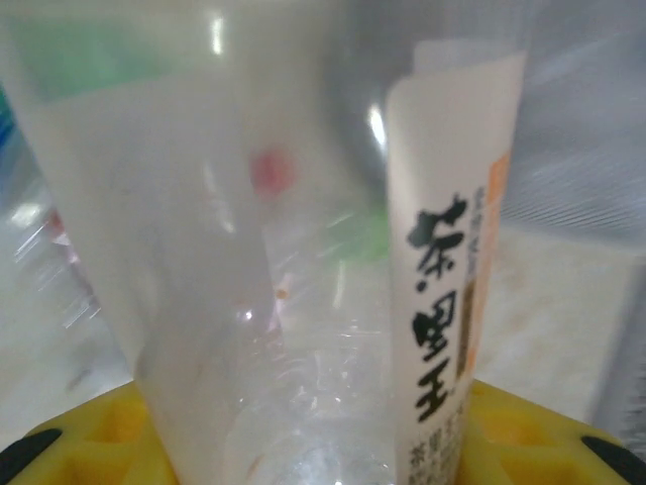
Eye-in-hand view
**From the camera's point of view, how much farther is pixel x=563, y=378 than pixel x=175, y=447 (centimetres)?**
55.7 cm.

